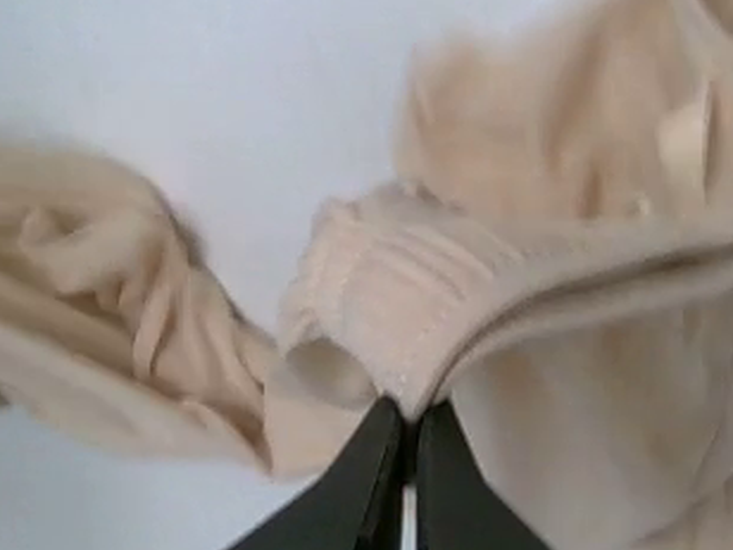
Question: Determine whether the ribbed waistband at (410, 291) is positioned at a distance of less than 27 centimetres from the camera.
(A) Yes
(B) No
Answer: (A) Yes

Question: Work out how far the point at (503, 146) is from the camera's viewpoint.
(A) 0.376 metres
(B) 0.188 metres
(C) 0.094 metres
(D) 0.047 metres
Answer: (A) 0.376 metres

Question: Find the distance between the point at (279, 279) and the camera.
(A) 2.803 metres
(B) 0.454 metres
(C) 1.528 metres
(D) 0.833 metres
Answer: (B) 0.454 metres

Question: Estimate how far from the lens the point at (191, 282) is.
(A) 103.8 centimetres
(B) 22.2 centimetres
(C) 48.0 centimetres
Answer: (C) 48.0 centimetres

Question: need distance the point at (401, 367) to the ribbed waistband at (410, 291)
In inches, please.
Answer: 0.6 inches

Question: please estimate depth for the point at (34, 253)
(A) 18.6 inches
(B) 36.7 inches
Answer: (A) 18.6 inches

